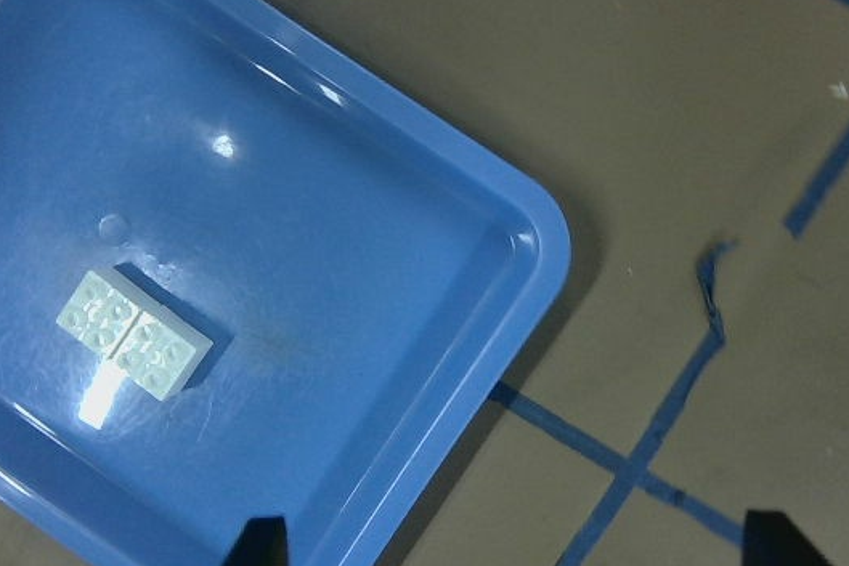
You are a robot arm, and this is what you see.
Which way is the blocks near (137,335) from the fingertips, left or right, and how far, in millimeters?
165 mm left.
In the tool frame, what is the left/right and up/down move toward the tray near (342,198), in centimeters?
6.8 cm left; 7.0 cm up.
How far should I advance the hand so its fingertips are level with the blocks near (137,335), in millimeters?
195 mm.
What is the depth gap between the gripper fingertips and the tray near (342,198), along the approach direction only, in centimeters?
20.6 cm.
